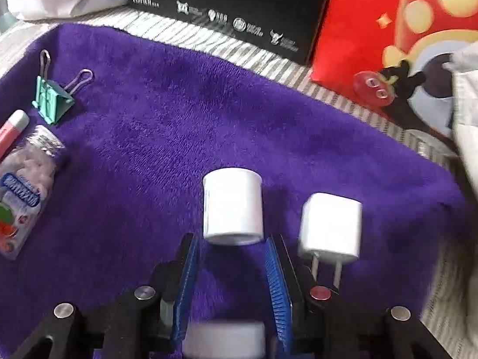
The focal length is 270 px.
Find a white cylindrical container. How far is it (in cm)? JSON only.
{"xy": [232, 219], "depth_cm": 11.9}
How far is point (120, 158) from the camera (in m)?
0.16
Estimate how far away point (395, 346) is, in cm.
5.2
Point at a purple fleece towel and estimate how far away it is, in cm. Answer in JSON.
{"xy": [162, 116], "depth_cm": 17.4}
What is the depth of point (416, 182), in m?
0.13
